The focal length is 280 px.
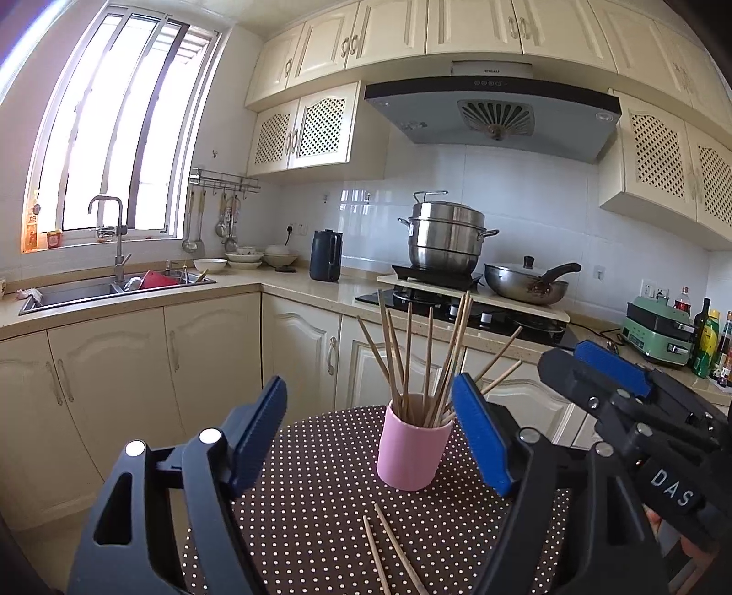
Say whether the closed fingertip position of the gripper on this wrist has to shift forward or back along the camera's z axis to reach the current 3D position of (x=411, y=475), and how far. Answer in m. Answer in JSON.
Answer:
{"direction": "forward", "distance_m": 0.162}

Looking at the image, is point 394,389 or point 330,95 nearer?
point 394,389

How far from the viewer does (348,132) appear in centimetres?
107.4

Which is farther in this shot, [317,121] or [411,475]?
[317,121]

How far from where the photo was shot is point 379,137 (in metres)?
1.240

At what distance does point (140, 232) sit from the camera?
103.4 centimetres

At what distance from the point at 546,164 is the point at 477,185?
36.1cm

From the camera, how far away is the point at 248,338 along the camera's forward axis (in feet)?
3.504

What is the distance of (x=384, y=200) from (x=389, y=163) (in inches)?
8.27

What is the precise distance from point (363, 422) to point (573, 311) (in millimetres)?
1094

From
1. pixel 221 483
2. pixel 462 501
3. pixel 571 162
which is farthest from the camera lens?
pixel 571 162

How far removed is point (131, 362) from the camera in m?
0.631

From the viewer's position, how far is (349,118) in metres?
1.061

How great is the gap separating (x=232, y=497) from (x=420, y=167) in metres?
1.457

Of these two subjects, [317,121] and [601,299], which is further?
[317,121]

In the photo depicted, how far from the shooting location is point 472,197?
1.176 m

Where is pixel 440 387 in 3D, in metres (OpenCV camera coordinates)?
(0.085, 0.096, 0.319)

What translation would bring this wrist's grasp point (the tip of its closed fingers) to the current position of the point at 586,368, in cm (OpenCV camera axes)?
(9.7, -0.7, -3.5)

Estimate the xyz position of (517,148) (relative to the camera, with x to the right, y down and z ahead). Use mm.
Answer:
(683, -725, 1011)

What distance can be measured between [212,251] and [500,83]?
154.9 centimetres

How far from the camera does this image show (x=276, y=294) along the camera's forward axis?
1043mm

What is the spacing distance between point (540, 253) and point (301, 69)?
57.50 inches

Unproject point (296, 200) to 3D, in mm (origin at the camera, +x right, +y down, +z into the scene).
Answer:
(-460, -682, 1683)

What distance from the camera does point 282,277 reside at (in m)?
1.252

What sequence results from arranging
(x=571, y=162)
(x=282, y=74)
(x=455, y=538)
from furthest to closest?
(x=282, y=74)
(x=571, y=162)
(x=455, y=538)

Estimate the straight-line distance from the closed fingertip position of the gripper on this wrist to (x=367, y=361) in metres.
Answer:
0.767

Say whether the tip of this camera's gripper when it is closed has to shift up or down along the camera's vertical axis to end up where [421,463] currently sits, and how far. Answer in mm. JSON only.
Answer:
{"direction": "down", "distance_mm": 147}
